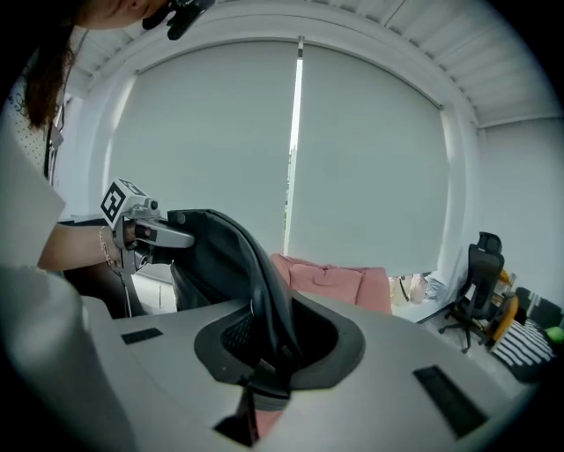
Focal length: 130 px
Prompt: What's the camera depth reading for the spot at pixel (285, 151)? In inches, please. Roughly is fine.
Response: 28in or so.

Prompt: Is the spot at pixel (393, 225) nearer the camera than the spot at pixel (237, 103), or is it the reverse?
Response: The spot at pixel (237, 103), by the look of it.

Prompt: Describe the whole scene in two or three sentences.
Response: In a bright white room, someone uses a gripper device with a black-and-white marker cube to handle a shiny black item at a dark open container on a grey surface. Behind it are a pink sofa and large windows covered by pale roller blinds. A black office chair and some striped fabric are on the right.

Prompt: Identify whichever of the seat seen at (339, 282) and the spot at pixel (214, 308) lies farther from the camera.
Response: The seat seen at (339, 282), it's more distant.

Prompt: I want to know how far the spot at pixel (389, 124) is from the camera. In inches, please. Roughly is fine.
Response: It's roughly 28in from the lens.

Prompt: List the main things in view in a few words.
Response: Gripper device, black item, dark container, pink sofa, blinds, office chair

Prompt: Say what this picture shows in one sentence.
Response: A person wearing a handheld gripper device holds a black, leather-like item over a dark open container on a grey surface.

